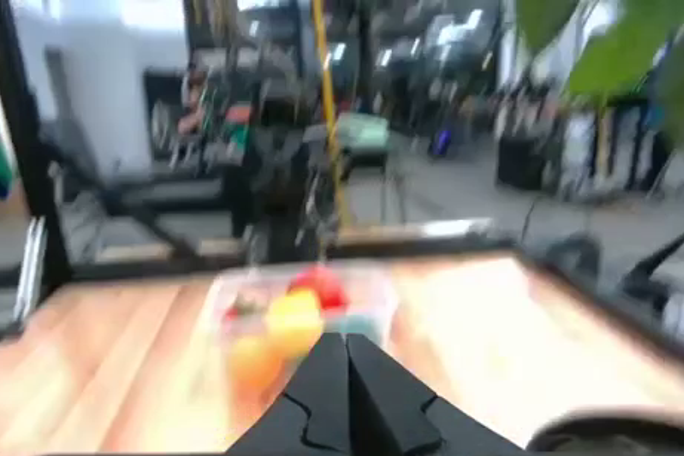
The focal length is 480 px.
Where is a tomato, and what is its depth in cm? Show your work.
Location: (316, 279)
Endpoints: (299, 275), (348, 301)
Span in pixels = sqrt((348 - 299)**2 + (301 - 275)**2) = 55 px
Actual span ~ 5.5 cm
Depth = focal length * actual span / span in pixels = 480 * 5.5 / 55 = 48.0 cm
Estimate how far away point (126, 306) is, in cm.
66.8
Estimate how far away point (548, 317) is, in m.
0.557
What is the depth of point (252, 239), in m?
0.816
